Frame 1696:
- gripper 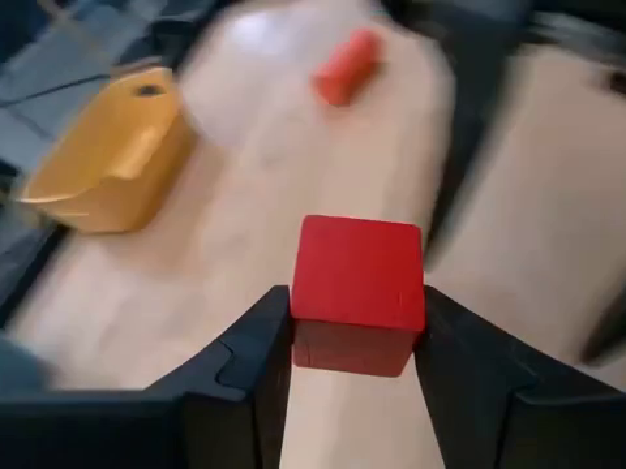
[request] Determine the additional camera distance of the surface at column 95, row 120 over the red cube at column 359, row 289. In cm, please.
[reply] 32.0
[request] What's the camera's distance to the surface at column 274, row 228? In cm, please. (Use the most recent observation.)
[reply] 29.1
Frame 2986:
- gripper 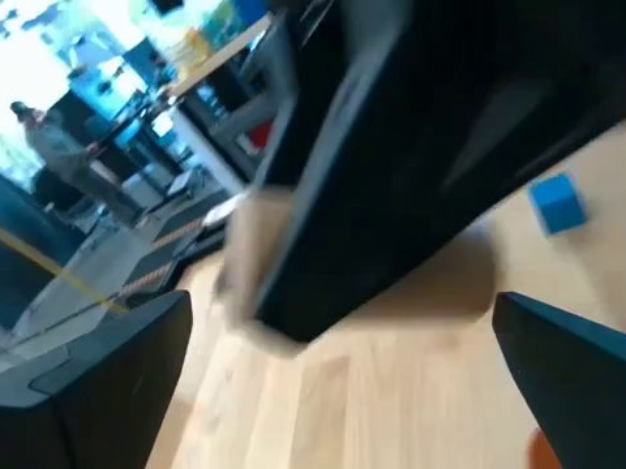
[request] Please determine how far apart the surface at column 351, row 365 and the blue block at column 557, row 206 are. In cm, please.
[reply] 20.2
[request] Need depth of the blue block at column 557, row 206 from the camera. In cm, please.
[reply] 31.4
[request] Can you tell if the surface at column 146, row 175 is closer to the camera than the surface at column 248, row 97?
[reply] no
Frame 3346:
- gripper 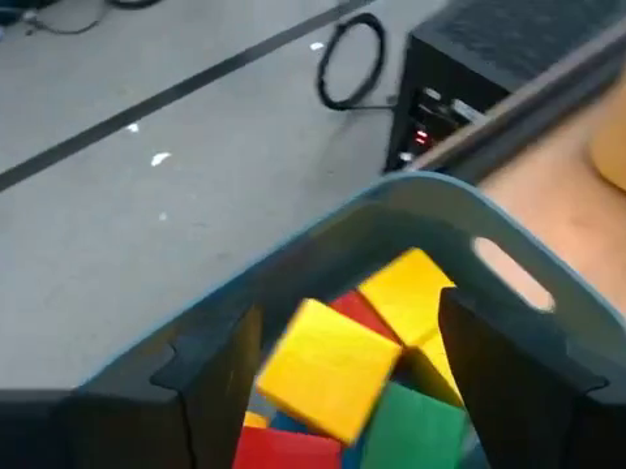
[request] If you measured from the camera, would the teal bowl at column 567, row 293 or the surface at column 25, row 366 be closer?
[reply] teal bowl at column 567, row 293
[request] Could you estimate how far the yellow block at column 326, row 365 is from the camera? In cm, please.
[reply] 13.0
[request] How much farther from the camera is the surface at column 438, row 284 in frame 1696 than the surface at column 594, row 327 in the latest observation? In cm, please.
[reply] 8.5
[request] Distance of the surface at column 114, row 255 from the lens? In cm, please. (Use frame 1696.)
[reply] 34.7
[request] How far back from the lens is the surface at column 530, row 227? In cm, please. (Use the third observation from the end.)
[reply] 21.7
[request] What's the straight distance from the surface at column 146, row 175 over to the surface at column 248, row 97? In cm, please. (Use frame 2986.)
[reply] 249.3
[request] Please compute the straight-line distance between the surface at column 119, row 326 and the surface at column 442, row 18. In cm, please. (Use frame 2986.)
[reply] 7.9
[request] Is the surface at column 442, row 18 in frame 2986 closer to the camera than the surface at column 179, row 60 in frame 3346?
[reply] yes
